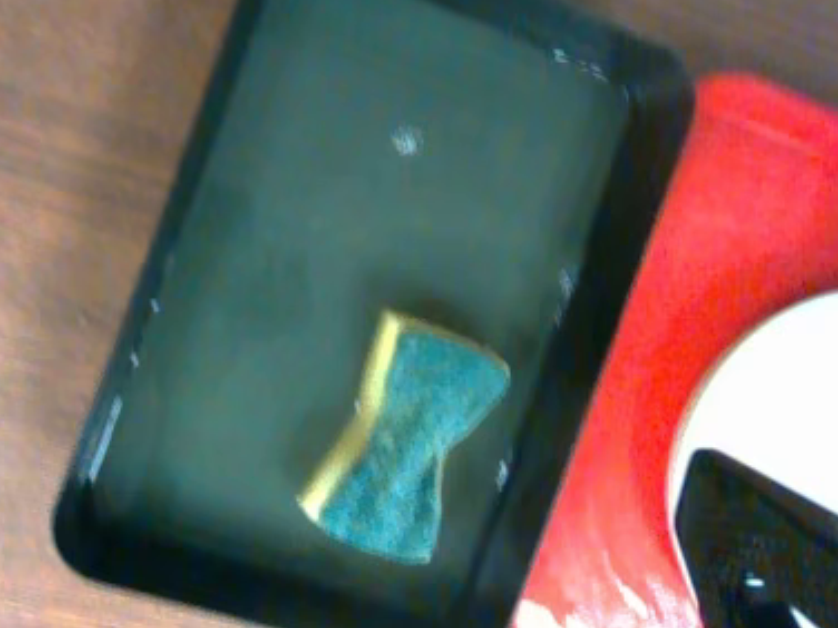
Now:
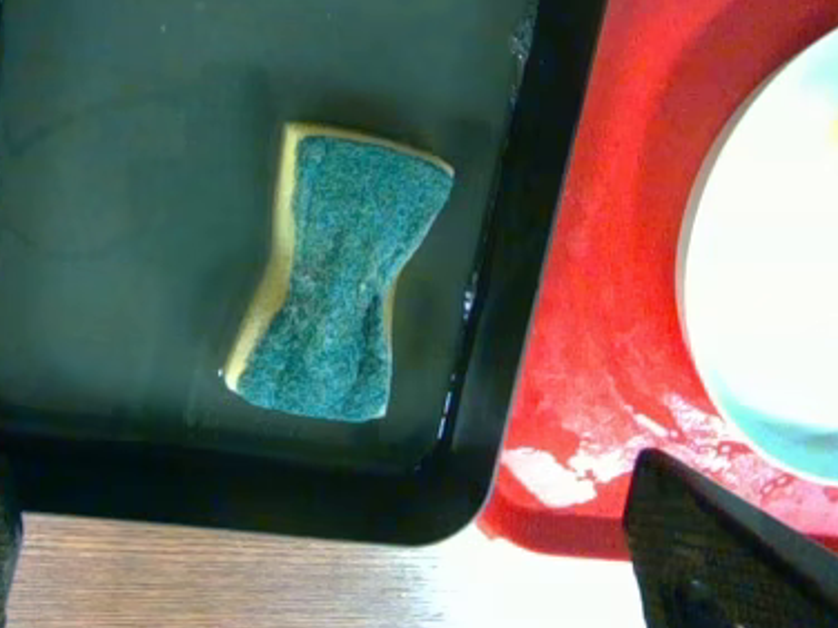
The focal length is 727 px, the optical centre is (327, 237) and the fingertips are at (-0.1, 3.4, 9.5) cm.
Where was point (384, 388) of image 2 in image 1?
[432, 535]
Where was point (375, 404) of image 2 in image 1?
[423, 547]
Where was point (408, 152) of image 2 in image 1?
[480, 351]
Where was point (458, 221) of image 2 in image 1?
[505, 410]
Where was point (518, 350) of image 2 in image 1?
[544, 513]
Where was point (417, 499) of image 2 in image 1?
out of view
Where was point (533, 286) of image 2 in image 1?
[561, 466]
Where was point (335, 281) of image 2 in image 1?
[410, 441]
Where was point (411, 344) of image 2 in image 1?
[454, 503]
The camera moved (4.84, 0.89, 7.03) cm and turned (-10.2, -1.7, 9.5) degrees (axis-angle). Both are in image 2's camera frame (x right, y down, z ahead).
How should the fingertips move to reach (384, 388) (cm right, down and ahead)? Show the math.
In image 1: (432, 535)
Lens distortion: small
Corrected for the turn = (432, 535) rotated by (10.2, 1.7, -9.5) degrees = (483, 373)
Shift in x = 483 - 384 = 99 px
Pixels from centre = 483 - 327 = 156 px
Depth = (focal length · move right - pixels from centre · move ahead) / shift = (727 · 4.84 - 156 · 7.03) / 99 = (3518.68 - 1096.68) / 99 = 2422 / 99 = 24.5 cm
Right of the camera = (x - centre x) · depth / focal length = (384 - 327) · 24.5 / 727 = 1.9 cm
Down from the camera = (y - centre y) · depth / focal length = (388 - 237) · 24.5 / 727 = 5.1 cm
From the fingertips = (right, down, depth) - fingertips = (1.9, 5.1, 24.5) - (-0.1, 3.4, 9.5) = (2.0, 1.7, 15.0) cm
Between the fingers? no
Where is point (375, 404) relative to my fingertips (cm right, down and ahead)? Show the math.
In image 1: (423, 547)
Lens distortion: small
Corrected for the turn = (423, 547) rotated by (10.2, 1.7, -9.5) degrees = (476, 385)
Shift in x = 476 - 375 = 101 px
Pixels from centre = 476 - 327 = 149 px
Depth = (focal length · move right - pixels from centre · move ahead) / shift = (727 · 4.84 - 149 · 7.03) / 101 = (3518.68 - 1047.47) / 101 = 2471.21 / 101 = 24.5 cm
Right of the camera = (x - centre x) · depth / focal length = (375 - 327) · 24.5 / 727 = 1.6 cm
Down from the camera = (y - centre y) · depth / focal length = (404 - 237) · 24.5 / 727 = 5.6 cm
From the fingertips = (right, down, depth) - fingertips = (1.6, 5.6, 24.5) - (-0.1, 3.4, 9.5) = (1.7, 2.2, 15.0) cm
Between the fingers? no
